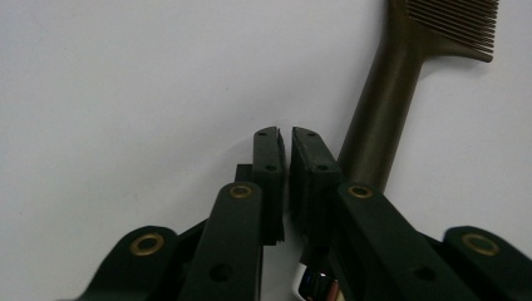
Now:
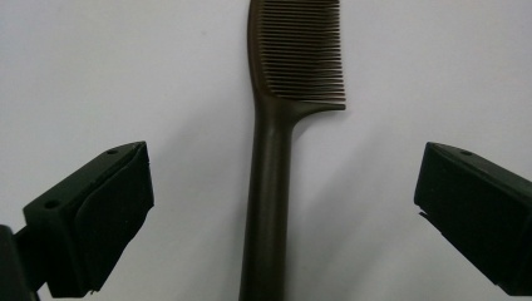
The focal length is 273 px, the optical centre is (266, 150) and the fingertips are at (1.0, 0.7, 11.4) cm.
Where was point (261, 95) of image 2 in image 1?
[396, 13]
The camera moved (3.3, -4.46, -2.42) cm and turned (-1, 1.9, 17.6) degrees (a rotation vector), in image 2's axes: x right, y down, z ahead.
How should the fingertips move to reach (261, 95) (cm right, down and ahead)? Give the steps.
In image 1: (396, 13)
Lens distortion: small
Corrected for the turn = (396, 13) rotated by (1, -1.9, -17.6) degrees = (339, -23)
Parallax in y = -23 - 95 = -118 px
Pixels from centre = -23 - 150 = -173 px
Depth = (focal length × move down - pixels from centre × move ahead) / parallax = (273 × (-4.46) - (-173) × (-2.42)) / (-118) = (-1217.58 - 418.66) / (-118) = -1636.24 / (-118) = 13.9 cm
Right of the camera = (x - centre x) × depth / focal length = (261 - 266) × 13.9 / 273 = -0.3 cm
Down from the camera = (y - centre y) × depth / focal length = (95 - 150) × 13.9 / 273 = -2.8 cm
Offset = (right, down, depth) - fingertips = (-0.3, -2.8, 13.9) - (1.0, 0.7, 11.4) = (-1.3, -3.5, 2.5) cm
Between the fingers? no
